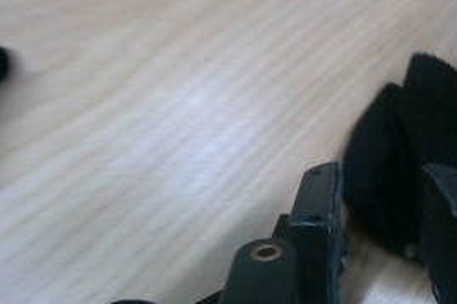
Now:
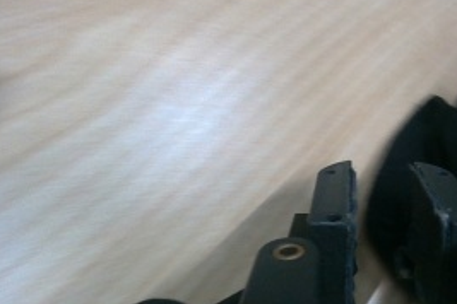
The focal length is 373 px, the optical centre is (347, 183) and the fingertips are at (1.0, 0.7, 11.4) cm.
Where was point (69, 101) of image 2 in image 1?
[82, 92]
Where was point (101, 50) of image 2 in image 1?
[107, 51]
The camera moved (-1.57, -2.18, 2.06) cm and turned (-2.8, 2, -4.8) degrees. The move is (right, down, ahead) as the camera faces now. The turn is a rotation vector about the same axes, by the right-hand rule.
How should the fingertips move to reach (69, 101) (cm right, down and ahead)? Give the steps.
Match in image 1: (82, 92)
Lens distortion: small
Without the rotation = (82, 92) rotated by (2.8, -2, 4.8) degrees = (67, 46)
Disparity in y = 46 - 101 = -55 px
Pixels from centre = 46 - 183 = -137 px
Depth = (focal length * move down - pixels from centre * move ahead) / disparity = (373 * (-2.18) - (-137) * 2.06) / (-55) = (-813.14 - (-282.22)) / (-55) = -530.92 / (-55) = 9.7 cm
Right of the camera = (x - centre x) * depth / focal length = (69 - 347) * 9.7 / 373 = -7.2 cm
Down from the camera = (y - centre y) * depth / focal length = (101 - 183) * 9.7 / 373 = -2.1 cm
Offset = (right, down, depth) - fingertips = (-7.2, -2.1, 9.7) - (1.0, 0.7, 11.4) = (-8.2, -2.8, -1.7) cm
Would the fingertips close on that exact spot? no
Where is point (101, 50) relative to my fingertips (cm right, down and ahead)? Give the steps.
Match in image 1: (107, 51)
Lens distortion: small
Without the rotation = (107, 51) rotated by (2.8, -2, 4.8) degrees = (96, 6)
Disparity in y = 6 - 50 = -44 px
Pixels from centre = 6 - 183 = -177 px
Depth = (focal length * move down - pixels from centre * move ahead) / disparity = (373 * (-2.18) - (-177) * 2.06) / (-44) = (-813.14 - (-364.62)) / (-44) = -448.52 / (-44) = 10.2 cm
Right of the camera = (x - centre x) * depth / focal length = (101 - 347) * 10.2 / 373 = -6.7 cm
Down from the camera = (y - centre y) * depth / focal length = (50 - 183) * 10.2 / 373 = -3.6 cm
Offset = (right, down, depth) - fingertips = (-6.7, -3.6, 10.2) - (1.0, 0.7, 11.4) = (-7.7, -4.3, -1.2) cm
Would the fingertips close on that exact spot? no
